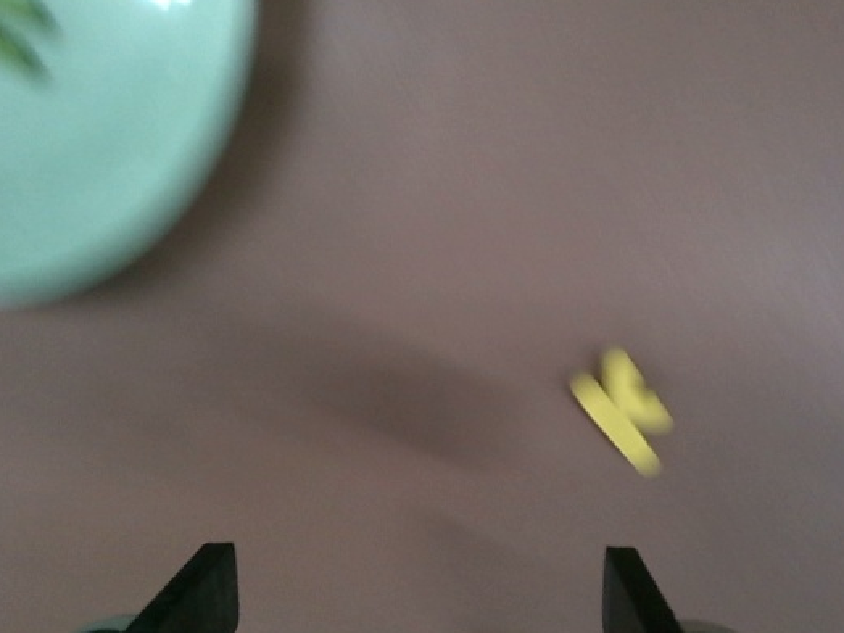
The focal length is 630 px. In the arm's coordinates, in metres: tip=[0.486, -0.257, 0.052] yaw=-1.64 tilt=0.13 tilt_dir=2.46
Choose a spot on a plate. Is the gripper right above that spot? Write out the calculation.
Plate: at (94, 68)
Spot straight below the gripper: (443, 485)
Gap right in the image ~ -0.107 m
Gap up in the image ~ 0.143 m
Image right, in the arm's axes = (cos(yaw), sin(yaw)) = (cos(-1.64), sin(-1.64)) = (-0.069, -0.998)
Image up, in the arm's axes = (-sin(yaw), cos(yaw)) = (0.998, -0.069)
Move = gap right * image right + gap up * image up = -0.107 * (-0.069, -0.998) + 0.143 * (0.998, -0.069) = (0.150, 0.097) m
Target = tip + move = (0.486, -0.257) + (0.150, 0.097) = (0.636, -0.160) m
Length of the move = sqrt(0.150**2 + 0.097**2) = 0.179 m
Lined up (within 0.02 m)? 0.179 >= 0.02, so no
